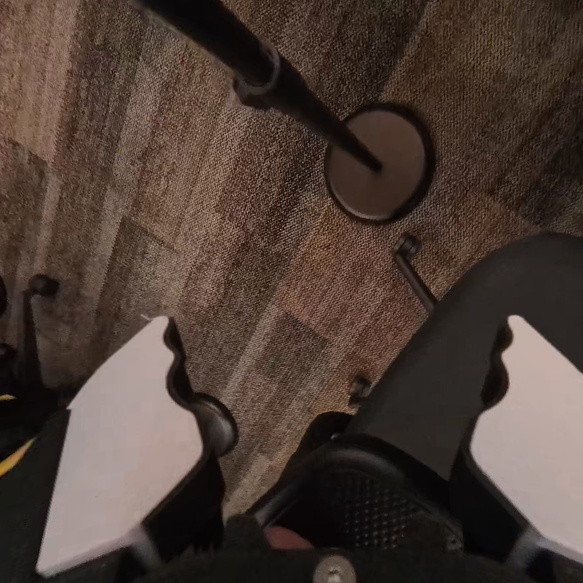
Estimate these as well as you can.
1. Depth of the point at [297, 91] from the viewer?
about 0.315 meters
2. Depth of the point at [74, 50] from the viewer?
about 1.052 meters
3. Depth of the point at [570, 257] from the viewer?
about 0.263 meters
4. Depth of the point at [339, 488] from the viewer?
about 0.146 meters
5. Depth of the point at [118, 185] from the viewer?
about 1.095 meters
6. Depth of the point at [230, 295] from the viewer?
about 1.038 meters
